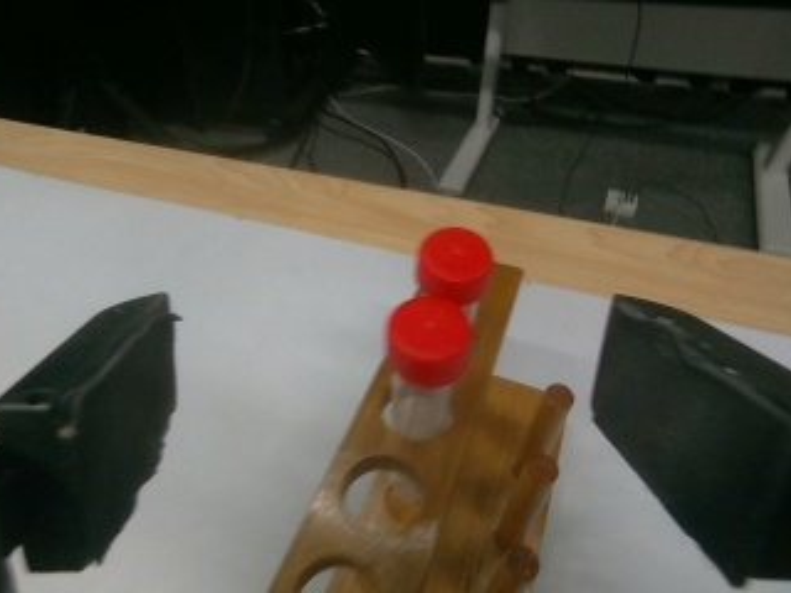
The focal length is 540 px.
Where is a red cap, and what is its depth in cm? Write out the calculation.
Pixel: (431, 329)
Opposite edges: (431, 297), (431, 386)
Apparent size = 386 − 297 = 89 px
Real size ≈ 2.2 cm
Depth = focal length × real size ÷ apparent size = 540 × 2.2 ÷ 89 = 13.3 cm
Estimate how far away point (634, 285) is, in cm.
34.1
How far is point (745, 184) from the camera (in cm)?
141.9
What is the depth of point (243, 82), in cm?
150.2
